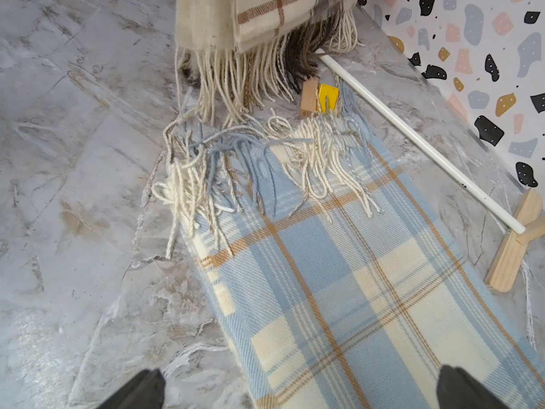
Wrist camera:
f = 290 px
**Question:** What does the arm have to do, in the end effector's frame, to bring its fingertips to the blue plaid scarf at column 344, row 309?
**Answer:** The gripper should go 1.7 inches right, 5.6 inches down and 7.3 inches forward.

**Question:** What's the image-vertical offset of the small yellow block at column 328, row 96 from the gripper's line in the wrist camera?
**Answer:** Looks like 1.5 inches up.

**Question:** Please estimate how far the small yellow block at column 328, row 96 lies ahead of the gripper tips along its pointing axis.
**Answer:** 16.5 inches.

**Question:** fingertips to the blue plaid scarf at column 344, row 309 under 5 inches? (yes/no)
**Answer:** No

